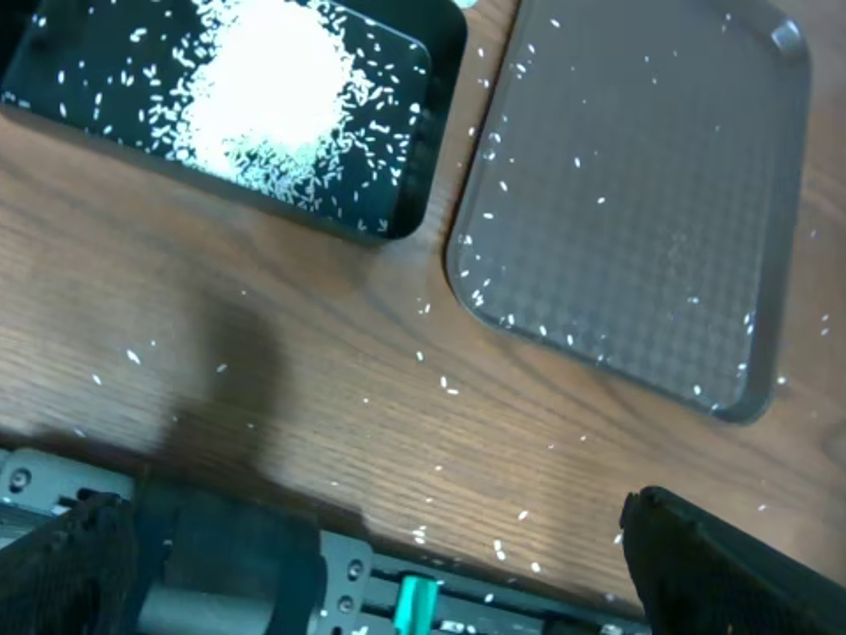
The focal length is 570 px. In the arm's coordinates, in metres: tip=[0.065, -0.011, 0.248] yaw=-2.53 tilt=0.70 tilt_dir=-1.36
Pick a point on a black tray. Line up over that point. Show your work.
Black tray: pixel (23, 41)
Where the gripper would land: (232, 448)
Error right in the image ≈ -0.135 m
Error up in the image ≈ 0.235 m
Image right, in the arm's axes = (cos(yaw), sin(yaw)) = (cos(-2.53), sin(-2.53)) = (-0.819, -0.574)
Image up, in the arm's axes = (-sin(yaw), cos(yaw)) = (0.574, -0.819)
Move = error right · image right + error up · image up = -0.135 · (-0.819, -0.574) + 0.235 · (0.574, -0.819) = (0.245, -0.115) m
Goal = tip + move = (0.065, -0.011) + (0.245, -0.115) = (0.310, -0.126) m
Distance to move = √(0.245² + (-0.115)²) = 0.271 m
Lined up before the move (within 0.02 m)? 0.271 ≥ 0.02, so no
